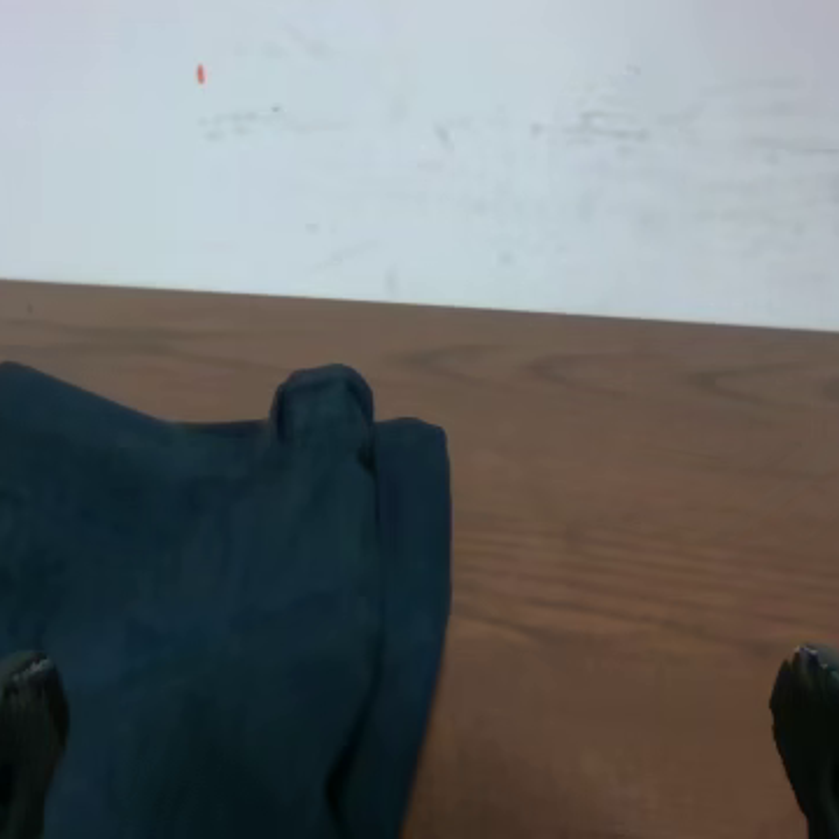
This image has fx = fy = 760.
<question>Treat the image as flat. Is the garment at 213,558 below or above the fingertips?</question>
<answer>above</answer>
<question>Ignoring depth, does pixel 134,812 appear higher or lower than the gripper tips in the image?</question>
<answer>lower</answer>
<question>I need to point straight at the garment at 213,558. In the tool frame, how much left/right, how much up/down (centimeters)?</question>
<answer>9 to the left; 11 down</answer>
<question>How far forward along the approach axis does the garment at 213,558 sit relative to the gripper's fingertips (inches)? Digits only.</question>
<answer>7</answer>
